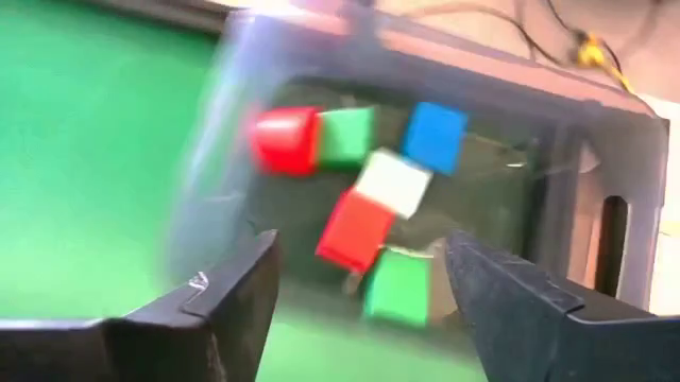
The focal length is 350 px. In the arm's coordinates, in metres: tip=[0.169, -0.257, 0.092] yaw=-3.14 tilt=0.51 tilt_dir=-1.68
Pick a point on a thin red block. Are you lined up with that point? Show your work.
Thin red block: pixel (357, 228)
Spot straight below the gripper: (349, 245)
Offset right in the image ~ 0.005 m
Offset up in the image ~ 0.010 m
Image right, in the arm's axes = (cos(yaw), sin(yaw)) = (cos(-3.14), sin(-3.14)) = (-1.000, -0.002)
Image up, in the arm's axes = (-sin(yaw), cos(yaw)) = (0.002, -1.000)
Move = offset right * image right + offset up * image up = 0.005 * (-1.000, -0.002) + 0.010 * (0.002, -1.000) = (-0.005, -0.010) m
Target = tip + move = (0.169, -0.257) + (-0.005, -0.010) = (0.164, -0.267) m
Length of the move = sqrt((-0.005)**2 + (-0.010)**2) = 0.011 m
Lined up (within 0.02 m)? 0.011 < 0.02, so yes
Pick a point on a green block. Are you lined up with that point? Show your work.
Green block: pixel (397, 296)
Spot straight below the gripper: (349, 245)
Offset right in the image ~ 0.028 m
Offset up in the image ~ -0.028 m
Image right, in the arm's axes = (cos(yaw), sin(yaw)) = (cos(-3.14), sin(-3.14)) = (-1.000, -0.002)
Image up, in the arm's axes = (-sin(yaw), cos(yaw)) = (0.002, -1.000)
Move = offset right * image right + offset up * image up = 0.028 * (-1.000, -0.002) + (-0.028) * (0.002, -1.000) = (-0.028, 0.028) m
Target = tip + move = (0.169, -0.257) + (-0.028, 0.028) = (0.141, -0.229) m
Length of the move = sqrt((-0.028)**2 + 0.028**2) = 0.040 m
Lined up (within 0.02 m)? 0.040 >= 0.02, so no
